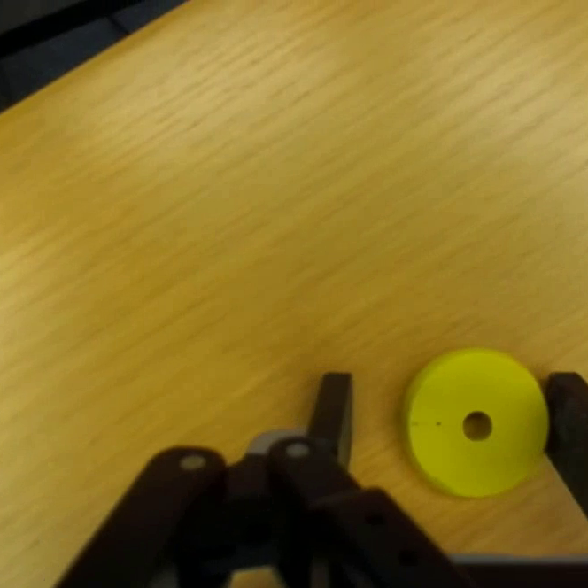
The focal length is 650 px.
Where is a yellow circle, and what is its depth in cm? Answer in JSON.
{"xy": [475, 413], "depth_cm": 16.5}
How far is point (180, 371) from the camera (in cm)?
16.7
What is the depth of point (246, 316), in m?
0.168
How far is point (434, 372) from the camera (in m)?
0.162
